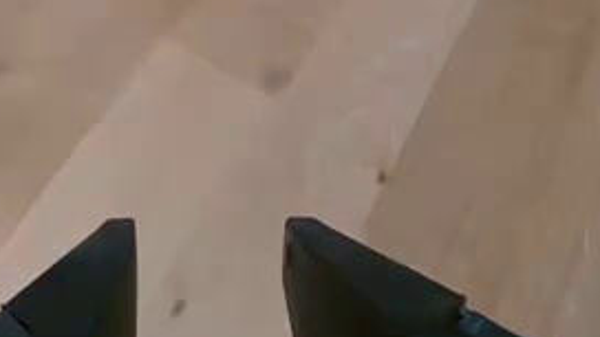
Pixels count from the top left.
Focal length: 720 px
Distance of the point at 448,124 from camera < 0.18 meters?
A) Yes B) No
B
What depth does the camera see the point at 56,82 at?
A) 0.237 meters B) 0.167 meters C) 0.118 meters D) 0.083 meters
A
Calculate the distance from the point at 488,111 to the point at 541,42.
A) 0.093 meters B) 0.202 meters C) 0.043 meters
C
Work out how far the point at 541,42 is from the camera's viewpoint.
A) 0.105 meters B) 0.062 meters C) 0.303 meters D) 0.178 meters
C
